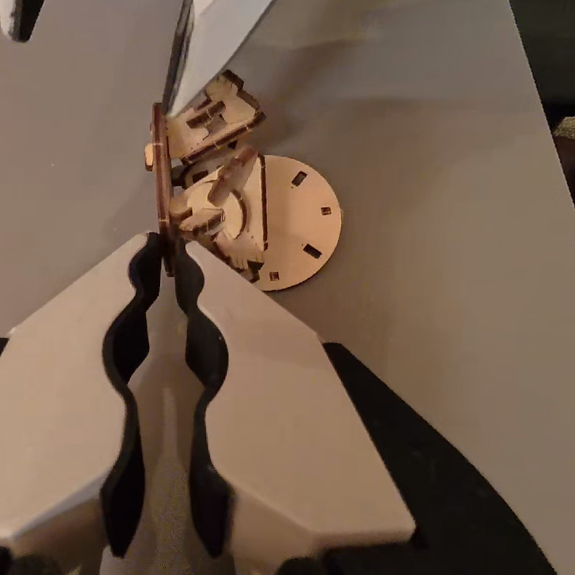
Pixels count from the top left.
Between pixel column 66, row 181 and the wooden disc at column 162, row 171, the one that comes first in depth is the wooden disc at column 162, row 171.
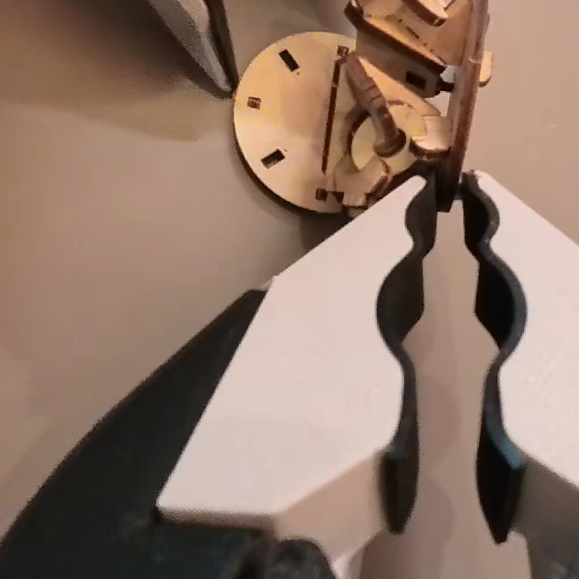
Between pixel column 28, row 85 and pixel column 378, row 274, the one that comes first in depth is pixel column 378, row 274.
